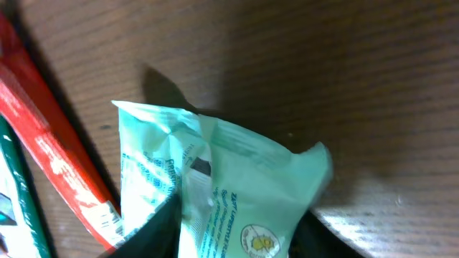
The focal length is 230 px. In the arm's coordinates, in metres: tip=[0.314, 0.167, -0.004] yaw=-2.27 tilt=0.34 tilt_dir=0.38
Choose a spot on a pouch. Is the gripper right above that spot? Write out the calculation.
Pouch: at (237, 187)
Where the gripper would land: (226, 213)
Gap right in the picture ≈ 0.006 m
Gap up in the picture ≈ 0.018 m
Picture right, in the arm's axes = (cos(yaw), sin(yaw)) = (cos(-2.27), sin(-2.27)) = (-0.644, -0.765)
Picture up, in the arm's axes = (-sin(yaw), cos(yaw)) = (0.765, -0.644)
Move = gap right × picture right + gap up × picture up = 0.006 × (-0.644, -0.765) + 0.018 × (0.765, -0.644) = (0.010, -0.016) m
Goal = tip + move = (0.314, 0.167) + (0.010, -0.016) = (0.324, 0.151) m
Length of the move = √(0.010² + (-0.016)²) = 0.019 m
Lined up (within 0.02 m)? 0.019 < 0.02, so yes
